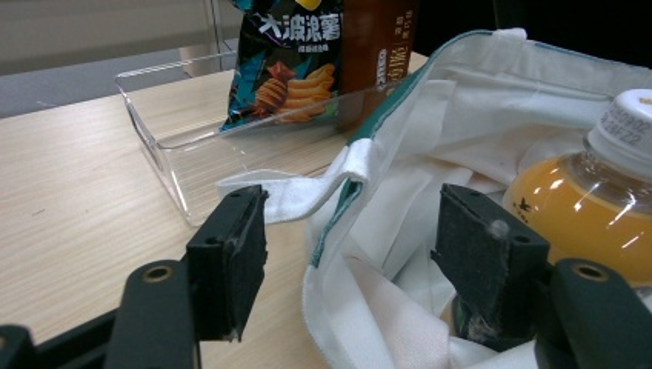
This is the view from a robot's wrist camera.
If I'm looking through this camera, how far away is the bottle at pixel (585, 208) (mm)? Roughly is fine.

117 mm

Looking at this photo, what's the depth of the surface at (452, 149) (mm)? Roughly is fine.

298 mm

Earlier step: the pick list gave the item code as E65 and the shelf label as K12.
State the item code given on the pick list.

The item code was E65.

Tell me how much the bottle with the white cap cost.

I can't tell the bottle's price from the photo.

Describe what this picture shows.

Two black gripper fingers are near an open white fabric bag with a bottle of orange liquid at the right, while a snack packet and a brown package stand by a clear tray on a wooden table.

